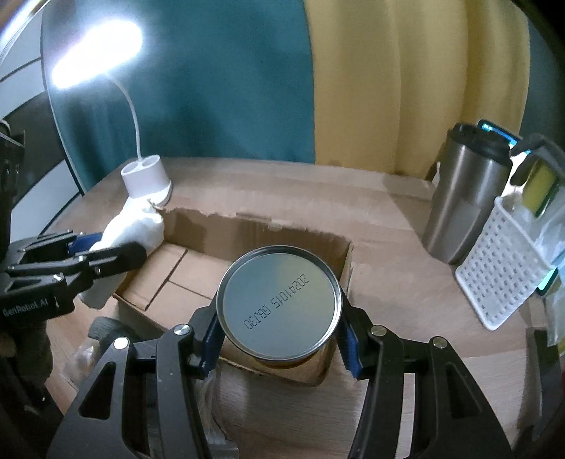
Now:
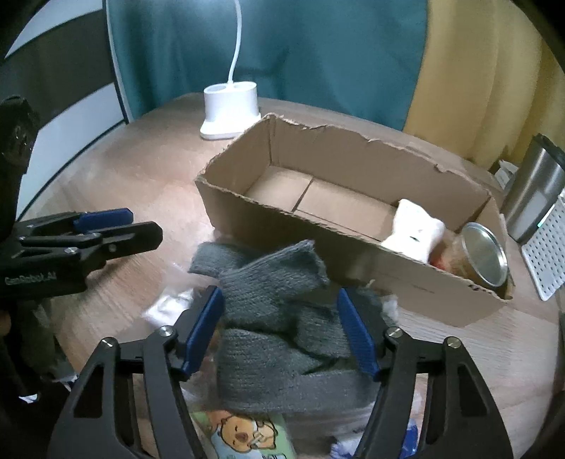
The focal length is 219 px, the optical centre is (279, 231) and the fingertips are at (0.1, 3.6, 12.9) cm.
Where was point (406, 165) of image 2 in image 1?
[244, 230]
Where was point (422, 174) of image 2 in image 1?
[260, 235]
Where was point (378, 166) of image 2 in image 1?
[222, 235]
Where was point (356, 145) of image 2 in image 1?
[202, 220]
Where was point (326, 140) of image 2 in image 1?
[180, 220]
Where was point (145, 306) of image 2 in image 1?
[77, 349]
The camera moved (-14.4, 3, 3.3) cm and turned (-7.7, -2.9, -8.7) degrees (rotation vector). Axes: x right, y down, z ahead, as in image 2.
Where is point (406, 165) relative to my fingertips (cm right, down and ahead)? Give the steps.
Same point in image 1: (244, 230)
Lens distortion: too large to triangulate
Depth by eye ≈ 17.8 cm
Right of the camera ≈ 12.2 cm
Down from the camera ≈ -6.4 cm
From the fingertips = (right, down, depth) - fingertips = (12.2, -6.4, 17.8) - (0.1, 3.6, 12.9) = (12.1, -10.0, 4.9) cm
Would the fingertips close on that exact spot? no
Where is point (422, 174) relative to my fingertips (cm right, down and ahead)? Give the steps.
Same point in image 1: (260, 235)
Lens distortion: too large to triangulate
Depth by eye ≈ 17.4 cm
Right of the camera ≈ 13.9 cm
Down from the camera ≈ -5.6 cm
From the fingertips = (right, down, depth) - fingertips = (13.9, -5.6, 17.4) - (0.1, 3.6, 12.9) = (13.8, -9.2, 4.5) cm
Would the fingertips close on that exact spot? no
